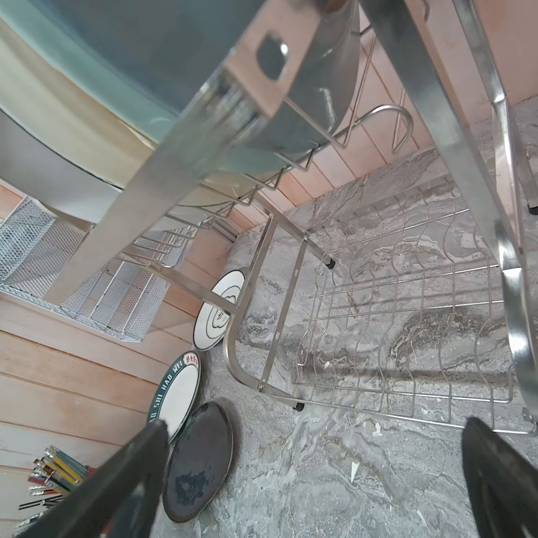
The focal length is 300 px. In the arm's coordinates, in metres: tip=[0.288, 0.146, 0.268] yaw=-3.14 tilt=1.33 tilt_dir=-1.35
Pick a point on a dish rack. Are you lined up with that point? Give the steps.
Dish rack: at (164, 158)
Going straight down, the gripper lands at: (529, 517)
Error right in the picture ≈ 0.019 m, after correcting for the viewing angle (in raw pixels, the point is left of the landing spot)
Error up in the picture ≈ 0.038 m
Picture right, in the arm's axes = (cos(yaw), sin(yaw)) = (cos(-3.14), sin(-3.14)) = (-1.000, -0.002)
Picture up, in the arm's axes = (-sin(yaw), cos(yaw)) = (0.002, -1.000)
Move = error right · picture right + error up · picture up = 0.019 · (-1.000, -0.002) + 0.038 · (0.002, -1.000) = (-0.019, -0.038) m
Goal = tip + move = (0.288, 0.146) + (-0.019, -0.038) = (0.269, 0.108) m
Distance to move = √((-0.019)² + (-0.038)²) = 0.042 m
Lined up (within 0.02 m)? 0.042 ≥ 0.02, so no
